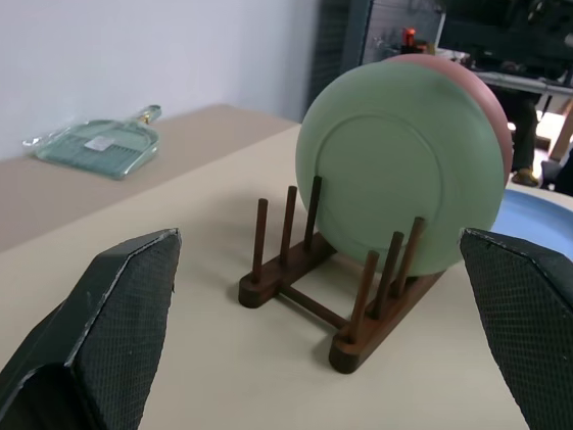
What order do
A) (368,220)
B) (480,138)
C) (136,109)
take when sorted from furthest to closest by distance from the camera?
(136,109)
(368,220)
(480,138)

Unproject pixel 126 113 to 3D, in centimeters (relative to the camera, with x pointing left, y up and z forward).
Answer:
(27.8, 17.6, 69.5)

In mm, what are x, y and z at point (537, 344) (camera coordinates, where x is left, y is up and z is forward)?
(-45, -24, 73)

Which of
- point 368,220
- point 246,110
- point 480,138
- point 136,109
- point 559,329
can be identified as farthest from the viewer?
point 246,110

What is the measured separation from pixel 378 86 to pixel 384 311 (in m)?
0.178

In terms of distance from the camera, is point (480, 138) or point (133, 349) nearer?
point (133, 349)

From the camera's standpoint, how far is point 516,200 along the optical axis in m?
0.591

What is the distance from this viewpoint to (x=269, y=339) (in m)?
0.311

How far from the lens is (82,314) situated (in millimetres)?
63

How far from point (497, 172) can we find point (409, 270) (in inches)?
4.05

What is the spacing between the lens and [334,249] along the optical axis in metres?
0.422

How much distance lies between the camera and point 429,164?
0.300 m

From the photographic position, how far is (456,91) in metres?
0.283

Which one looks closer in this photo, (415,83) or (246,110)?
(415,83)

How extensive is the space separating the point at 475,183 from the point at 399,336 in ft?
0.448

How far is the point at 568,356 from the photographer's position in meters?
0.066

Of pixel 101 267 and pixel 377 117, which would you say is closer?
pixel 101 267

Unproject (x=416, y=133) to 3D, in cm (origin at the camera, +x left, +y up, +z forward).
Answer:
(-9.6, 6.0, 29.9)

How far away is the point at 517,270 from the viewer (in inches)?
3.08

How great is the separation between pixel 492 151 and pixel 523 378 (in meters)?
0.244

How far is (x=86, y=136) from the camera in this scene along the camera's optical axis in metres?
0.586

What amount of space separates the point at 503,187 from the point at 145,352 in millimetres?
293

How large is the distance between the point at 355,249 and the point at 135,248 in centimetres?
31.0
